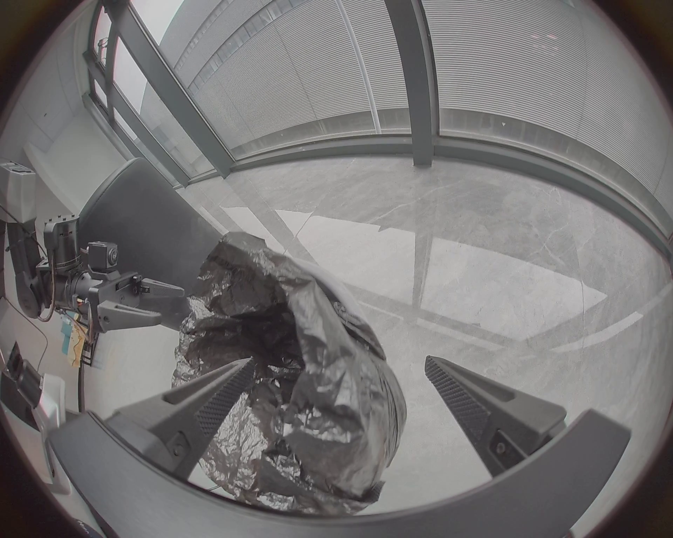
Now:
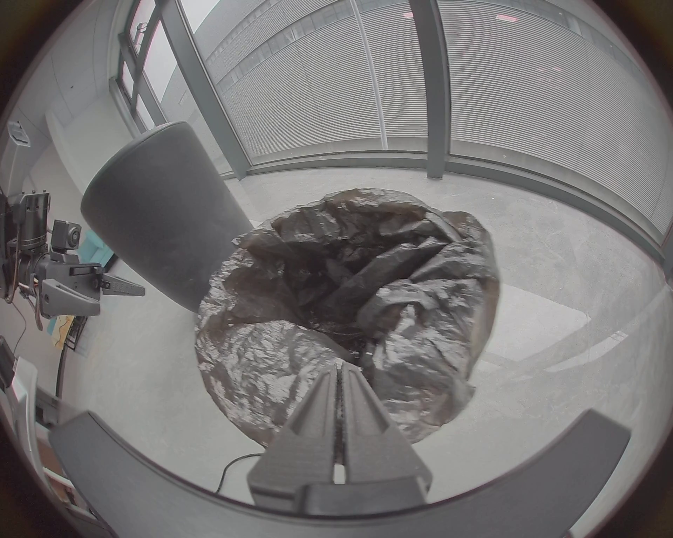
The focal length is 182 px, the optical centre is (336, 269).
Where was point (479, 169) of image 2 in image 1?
[473, 151]
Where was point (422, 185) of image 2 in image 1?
[408, 175]
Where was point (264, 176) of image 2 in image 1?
[248, 172]
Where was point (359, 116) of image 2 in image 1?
[335, 100]
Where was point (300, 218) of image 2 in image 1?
[239, 286]
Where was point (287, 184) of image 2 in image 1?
[269, 181]
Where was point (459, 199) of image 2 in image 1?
[449, 191]
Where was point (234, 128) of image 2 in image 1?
[211, 125]
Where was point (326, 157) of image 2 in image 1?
[307, 147]
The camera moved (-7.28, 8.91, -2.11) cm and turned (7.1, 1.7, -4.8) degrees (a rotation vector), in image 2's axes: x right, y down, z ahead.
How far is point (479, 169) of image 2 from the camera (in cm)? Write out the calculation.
Same point in image 1: (473, 151)
Lens distortion: too large to triangulate
Depth by eye ≈ 52.8 cm
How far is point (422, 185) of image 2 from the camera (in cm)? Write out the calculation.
Same point in image 1: (408, 175)
Lens distortion: too large to triangulate
Depth by eye ≈ 59.1 cm
